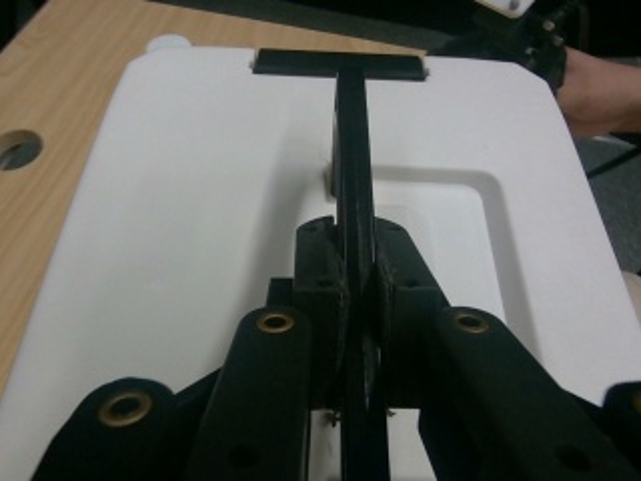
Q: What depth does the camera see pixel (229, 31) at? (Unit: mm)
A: 489 mm
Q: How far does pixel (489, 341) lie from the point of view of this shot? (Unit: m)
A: 0.07 m
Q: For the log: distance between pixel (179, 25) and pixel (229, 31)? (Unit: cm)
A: 6 cm
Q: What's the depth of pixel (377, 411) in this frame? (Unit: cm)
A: 8 cm
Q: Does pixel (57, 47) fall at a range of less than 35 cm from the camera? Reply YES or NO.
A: NO
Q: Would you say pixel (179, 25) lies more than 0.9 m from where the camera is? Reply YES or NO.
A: NO
